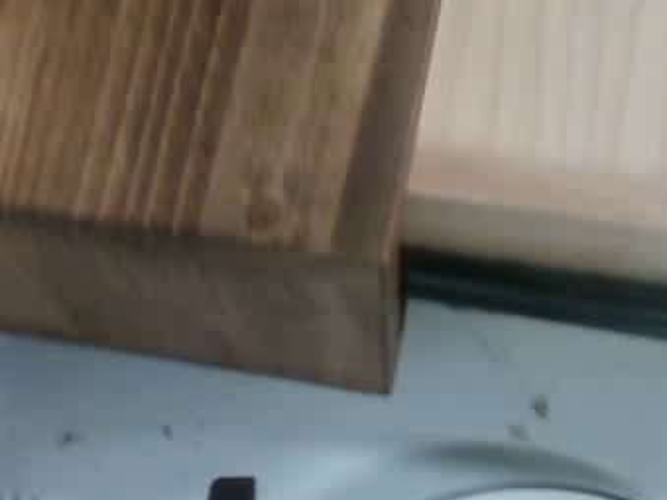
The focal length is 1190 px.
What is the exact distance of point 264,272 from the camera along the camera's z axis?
0.315m

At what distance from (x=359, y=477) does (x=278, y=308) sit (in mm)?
95

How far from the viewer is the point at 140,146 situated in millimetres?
305

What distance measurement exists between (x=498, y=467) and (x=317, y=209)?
0.154 metres

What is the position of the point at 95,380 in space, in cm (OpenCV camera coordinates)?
(-8.6, 4.7, 42.8)

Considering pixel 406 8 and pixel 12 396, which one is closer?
pixel 406 8

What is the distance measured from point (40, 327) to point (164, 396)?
50 mm

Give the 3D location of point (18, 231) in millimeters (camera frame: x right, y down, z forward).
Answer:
(-85, -5, 321)

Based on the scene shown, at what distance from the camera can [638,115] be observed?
1.386ft

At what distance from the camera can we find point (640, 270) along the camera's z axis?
1.136 feet

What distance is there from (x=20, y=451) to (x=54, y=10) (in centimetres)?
17.2

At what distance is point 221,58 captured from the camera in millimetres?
312

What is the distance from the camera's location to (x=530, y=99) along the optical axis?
42.7 centimetres

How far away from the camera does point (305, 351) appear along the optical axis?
387 millimetres

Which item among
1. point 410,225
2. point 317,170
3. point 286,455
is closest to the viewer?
point 317,170

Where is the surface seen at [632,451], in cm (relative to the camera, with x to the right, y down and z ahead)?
(10.3, 7.0, 41.0)

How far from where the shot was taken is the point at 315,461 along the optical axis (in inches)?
16.29

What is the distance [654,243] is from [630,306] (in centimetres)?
3.3

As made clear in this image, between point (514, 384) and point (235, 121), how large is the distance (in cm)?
16.7

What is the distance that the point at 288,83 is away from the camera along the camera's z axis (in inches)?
12.14

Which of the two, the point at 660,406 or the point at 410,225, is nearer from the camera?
the point at 410,225

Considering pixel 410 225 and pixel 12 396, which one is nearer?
pixel 410 225

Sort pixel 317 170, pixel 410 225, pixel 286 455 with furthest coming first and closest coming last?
pixel 286 455 > pixel 410 225 > pixel 317 170
